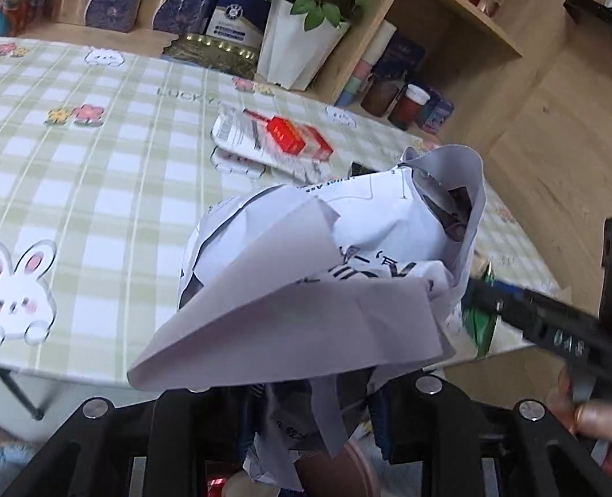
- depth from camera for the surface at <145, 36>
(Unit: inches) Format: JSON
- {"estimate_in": 25.0}
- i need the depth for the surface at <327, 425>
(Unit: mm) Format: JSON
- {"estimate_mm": 89}
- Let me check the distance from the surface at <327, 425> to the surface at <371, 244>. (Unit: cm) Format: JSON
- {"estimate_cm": 5.3}
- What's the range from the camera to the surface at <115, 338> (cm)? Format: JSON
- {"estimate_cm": 22.5}
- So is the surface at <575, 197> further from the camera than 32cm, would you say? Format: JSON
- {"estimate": true}
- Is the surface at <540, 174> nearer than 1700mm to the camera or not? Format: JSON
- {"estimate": true}
